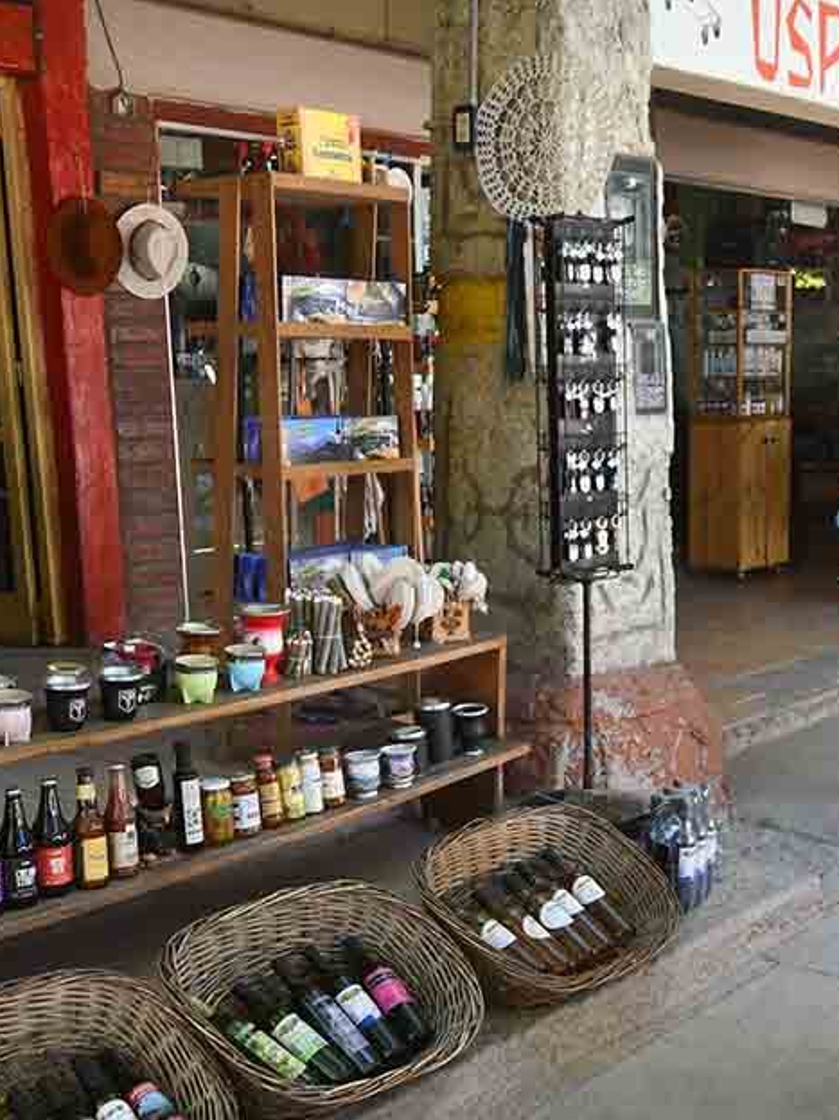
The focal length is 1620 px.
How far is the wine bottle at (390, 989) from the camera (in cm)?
362.5
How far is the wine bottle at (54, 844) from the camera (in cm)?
355.3
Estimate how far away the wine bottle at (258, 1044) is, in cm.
336.5
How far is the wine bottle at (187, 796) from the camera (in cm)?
390.2
